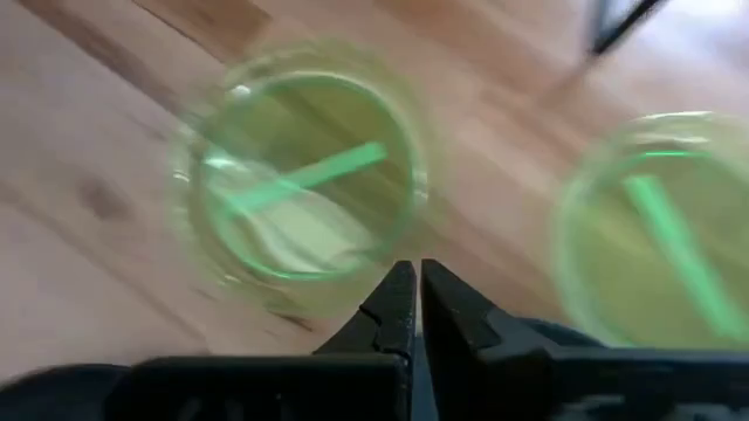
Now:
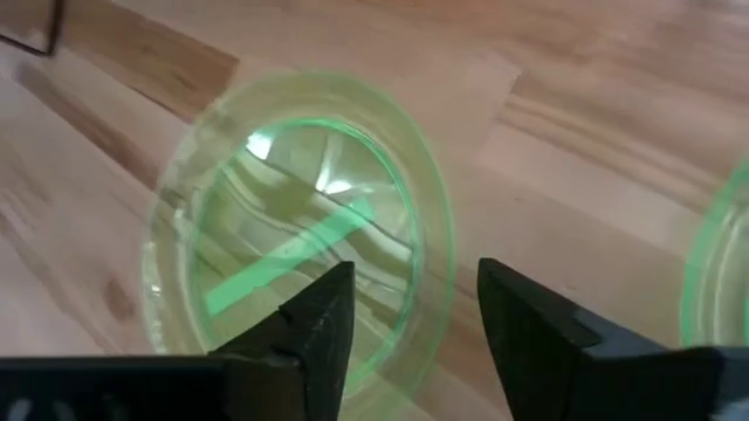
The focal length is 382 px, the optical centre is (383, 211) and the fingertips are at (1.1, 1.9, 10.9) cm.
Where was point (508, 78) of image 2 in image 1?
[476, 89]
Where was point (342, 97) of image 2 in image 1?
[369, 69]
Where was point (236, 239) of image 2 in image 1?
[259, 160]
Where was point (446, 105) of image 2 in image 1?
[440, 96]
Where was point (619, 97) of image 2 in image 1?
[535, 115]
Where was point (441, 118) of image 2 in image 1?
[437, 103]
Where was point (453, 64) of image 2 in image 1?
[443, 71]
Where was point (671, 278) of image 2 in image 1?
[544, 215]
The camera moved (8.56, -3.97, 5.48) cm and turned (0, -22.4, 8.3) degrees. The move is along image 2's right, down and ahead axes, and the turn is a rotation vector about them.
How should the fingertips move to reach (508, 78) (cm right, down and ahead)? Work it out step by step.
Match in image 1: (476, 89)
Lens distortion: small
Without the rotation = (476, 89) rotated by (0, 22.4, -8.3) degrees = (636, 39)
Shift in x = 636 - 508 = 128 px
Pixels from centre = 636 - 383 = 253 px
Depth = (focal length * move right - pixels from centre * move ahead) / shift = (382 * 8.56 - 253 * 5.48) / 128 = (3269.92 - 1386.44) / 128 = 1883.48 / 128 = 14.7 cm
Right of the camera = (x - centre x) * depth / focal length = (508 - 383) * 14.7 / 382 = 4.8 cm
Down from the camera = (y - centre y) * depth / focal length = (78 - 211) * 14.7 / 382 = -5.1 cm
From the fingertips = (right, down, depth) - fingertips = (4.8, -5.1, 14.7) - (1.1, 1.9, 10.9) = (3.7, -7.0, 3.8) cm
Would closing now pinch that exact spot? no
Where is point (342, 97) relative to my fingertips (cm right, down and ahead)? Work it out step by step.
Match in image 1: (369, 69)
Lens distortion: small
Without the rotation = (369, 69) rotated by (0, 22.4, -8.3) degrees = (501, 54)
Shift in x = 501 - 342 = 159 px
Pixels from centre = 501 - 383 = 118 px
Depth = (focal length * move right - pixels from centre * move ahead) / shift = (382 * 8.56 - 118 * 5.48) / 159 = (3269.92 - 646.64) / 159 = 2623.28 / 159 = 16.5 cm
Right of the camera = (x - centre x) * depth / focal length = (342 - 383) * 16.5 / 382 = -1.8 cm
Down from the camera = (y - centre y) * depth / focal length = (97 - 211) * 16.5 / 382 = -4.9 cm
From the fingertips = (right, down, depth) - fingertips = (-1.8, -4.9, 16.5) - (1.1, 1.9, 10.9) = (-2.9, -6.8, 5.6) cm
Would closing now pinch that exact spot? no
